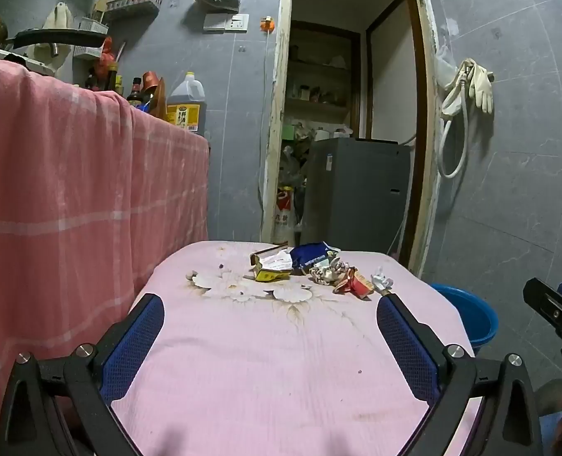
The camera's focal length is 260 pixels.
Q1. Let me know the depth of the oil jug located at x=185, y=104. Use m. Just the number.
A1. 0.724

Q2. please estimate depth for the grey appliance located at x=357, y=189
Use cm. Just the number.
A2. 133.1

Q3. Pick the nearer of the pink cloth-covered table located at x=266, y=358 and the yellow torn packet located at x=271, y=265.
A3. pink cloth-covered table

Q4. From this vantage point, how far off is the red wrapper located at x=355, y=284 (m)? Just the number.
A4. 0.339

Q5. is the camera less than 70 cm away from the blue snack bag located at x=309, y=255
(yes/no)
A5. Yes.

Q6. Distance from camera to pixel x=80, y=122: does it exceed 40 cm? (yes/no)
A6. No.

